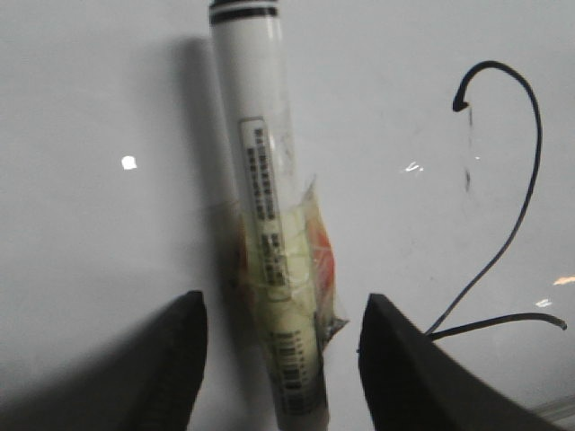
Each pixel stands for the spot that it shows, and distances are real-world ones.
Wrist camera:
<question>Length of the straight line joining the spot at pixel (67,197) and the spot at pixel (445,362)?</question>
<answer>about 9.1 centimeters</answer>
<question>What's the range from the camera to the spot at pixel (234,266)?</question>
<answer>about 12.6 centimeters</answer>
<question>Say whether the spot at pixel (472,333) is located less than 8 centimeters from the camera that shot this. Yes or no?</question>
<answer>no</answer>
